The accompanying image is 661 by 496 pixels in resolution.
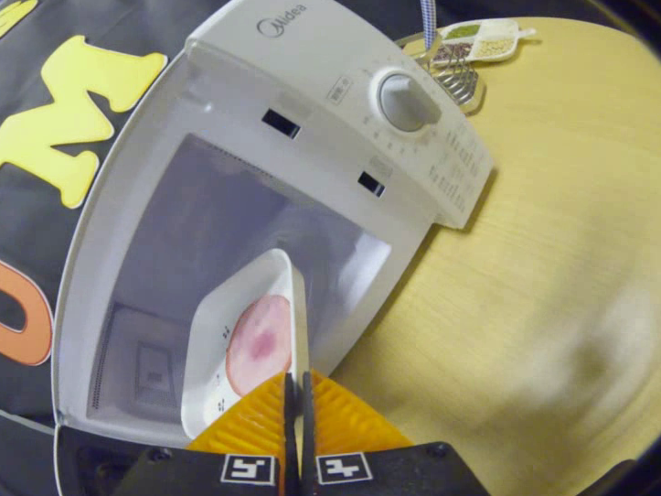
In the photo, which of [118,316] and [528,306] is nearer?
[528,306]

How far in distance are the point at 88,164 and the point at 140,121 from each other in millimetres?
448

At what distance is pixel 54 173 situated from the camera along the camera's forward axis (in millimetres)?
339

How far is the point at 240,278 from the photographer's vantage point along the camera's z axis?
233 mm

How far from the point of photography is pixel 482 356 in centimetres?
17.9

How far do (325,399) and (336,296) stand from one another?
0.153 metres

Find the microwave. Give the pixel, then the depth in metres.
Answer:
[284,97], 0.126 metres

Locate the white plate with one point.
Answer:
(233, 335)

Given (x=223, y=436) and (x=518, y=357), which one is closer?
(x=223, y=436)

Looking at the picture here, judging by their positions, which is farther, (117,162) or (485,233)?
(485,233)

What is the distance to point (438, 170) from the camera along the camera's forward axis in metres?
0.176

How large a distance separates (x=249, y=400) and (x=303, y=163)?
0.143 meters

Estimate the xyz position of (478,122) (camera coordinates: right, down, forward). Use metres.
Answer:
(0.172, -0.160, 0.270)

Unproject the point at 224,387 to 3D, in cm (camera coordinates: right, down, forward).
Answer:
(-7.7, 12.1, 18.7)

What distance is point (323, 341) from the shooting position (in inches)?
9.55

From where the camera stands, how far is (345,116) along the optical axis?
0.133 m

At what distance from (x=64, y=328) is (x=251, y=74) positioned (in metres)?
0.193

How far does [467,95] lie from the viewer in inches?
10.34

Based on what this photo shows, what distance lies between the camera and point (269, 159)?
0.502ft
